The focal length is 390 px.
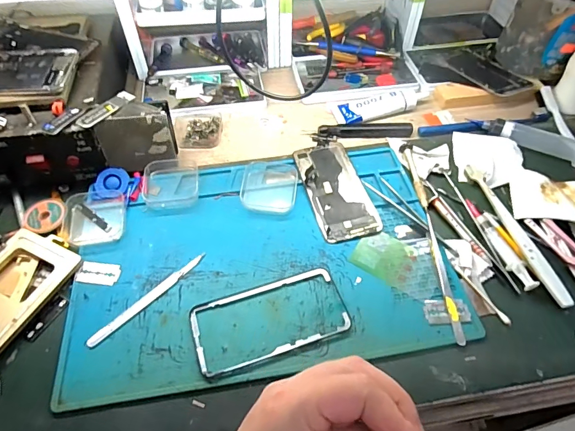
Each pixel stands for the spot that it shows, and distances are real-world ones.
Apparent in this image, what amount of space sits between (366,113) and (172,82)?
294 millimetres

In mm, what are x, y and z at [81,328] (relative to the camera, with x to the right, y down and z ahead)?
(-189, 103, 362)

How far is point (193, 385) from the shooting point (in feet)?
1.103

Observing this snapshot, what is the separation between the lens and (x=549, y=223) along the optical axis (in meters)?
0.433

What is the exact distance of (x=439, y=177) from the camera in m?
0.482

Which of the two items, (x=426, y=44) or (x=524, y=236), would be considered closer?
(x=524, y=236)

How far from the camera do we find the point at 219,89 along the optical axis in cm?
57.3

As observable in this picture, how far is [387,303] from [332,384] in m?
0.195

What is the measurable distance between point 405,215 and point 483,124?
190mm

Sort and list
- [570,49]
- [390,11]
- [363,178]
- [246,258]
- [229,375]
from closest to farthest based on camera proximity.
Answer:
1. [229,375]
2. [246,258]
3. [363,178]
4. [570,49]
5. [390,11]

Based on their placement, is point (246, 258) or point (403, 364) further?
point (246, 258)

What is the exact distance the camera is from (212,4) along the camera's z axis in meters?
0.547

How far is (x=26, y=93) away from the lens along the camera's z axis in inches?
15.49

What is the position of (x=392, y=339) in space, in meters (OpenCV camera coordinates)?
(0.095, 0.111, 0.365)

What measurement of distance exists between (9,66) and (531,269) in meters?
0.586

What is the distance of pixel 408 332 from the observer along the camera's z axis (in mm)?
369

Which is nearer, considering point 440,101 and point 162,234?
point 162,234

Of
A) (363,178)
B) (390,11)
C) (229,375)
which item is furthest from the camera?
(390,11)

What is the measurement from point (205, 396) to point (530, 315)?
307 mm

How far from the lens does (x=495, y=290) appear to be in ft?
1.306

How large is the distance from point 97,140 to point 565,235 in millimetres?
508

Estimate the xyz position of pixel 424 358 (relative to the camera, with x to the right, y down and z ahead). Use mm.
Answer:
(120, 125, 358)

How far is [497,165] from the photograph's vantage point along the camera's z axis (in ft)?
1.602
